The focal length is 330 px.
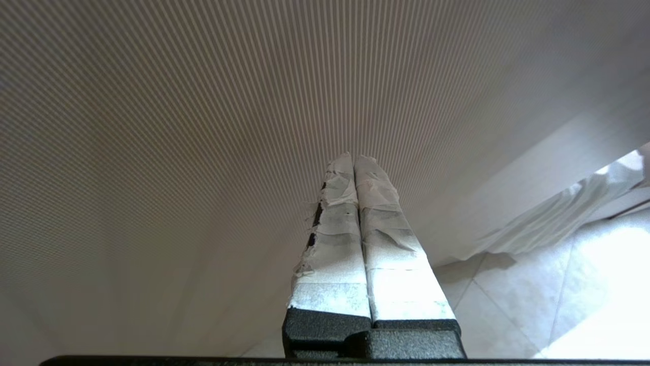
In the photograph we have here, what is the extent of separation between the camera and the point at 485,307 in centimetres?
111.1

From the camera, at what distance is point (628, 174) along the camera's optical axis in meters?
0.912

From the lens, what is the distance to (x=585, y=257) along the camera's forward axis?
5.209 feet

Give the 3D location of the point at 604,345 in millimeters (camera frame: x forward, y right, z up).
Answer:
(1228, 1048, -592)

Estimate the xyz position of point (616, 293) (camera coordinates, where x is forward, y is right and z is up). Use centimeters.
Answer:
(149.1, 133.2, -48.0)

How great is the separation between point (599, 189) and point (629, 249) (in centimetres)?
130.9

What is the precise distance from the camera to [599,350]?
1.204 m

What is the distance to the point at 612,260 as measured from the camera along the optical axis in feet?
5.393

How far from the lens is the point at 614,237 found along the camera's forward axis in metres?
1.801

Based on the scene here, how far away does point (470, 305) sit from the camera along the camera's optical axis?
108.4 centimetres

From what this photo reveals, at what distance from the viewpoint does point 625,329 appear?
4.460 ft

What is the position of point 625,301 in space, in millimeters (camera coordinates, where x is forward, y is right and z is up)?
(1483, 1366, -514)

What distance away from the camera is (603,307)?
1388 millimetres
